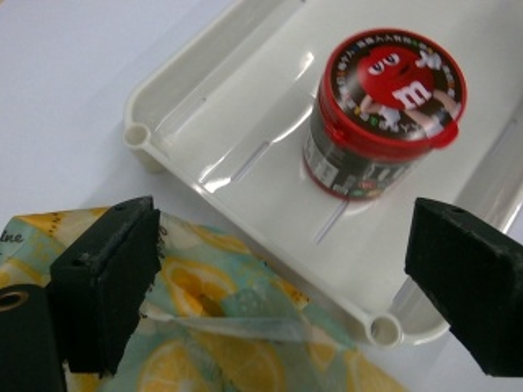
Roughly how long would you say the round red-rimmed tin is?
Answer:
~8.9 centimeters
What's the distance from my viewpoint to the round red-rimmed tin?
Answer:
~15.5 centimeters
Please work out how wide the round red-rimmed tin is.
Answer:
~6.3 centimeters
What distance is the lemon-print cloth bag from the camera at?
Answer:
~13.1 centimeters
